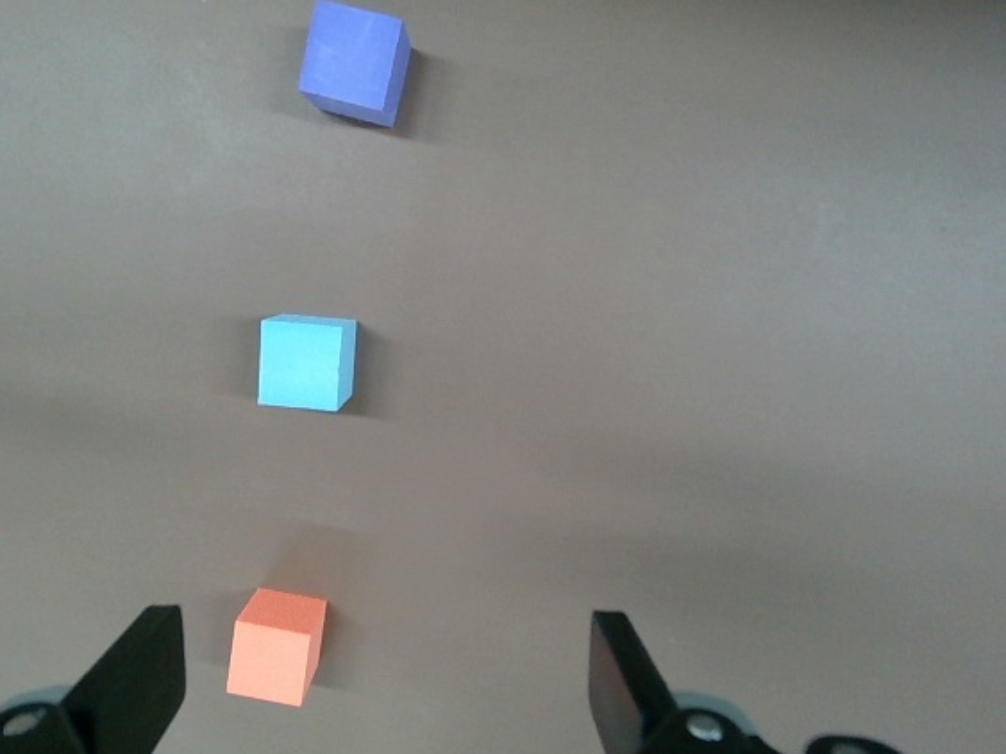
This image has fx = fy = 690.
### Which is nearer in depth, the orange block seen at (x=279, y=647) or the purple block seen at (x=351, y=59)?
the purple block

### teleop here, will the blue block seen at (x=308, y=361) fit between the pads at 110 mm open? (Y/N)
Y

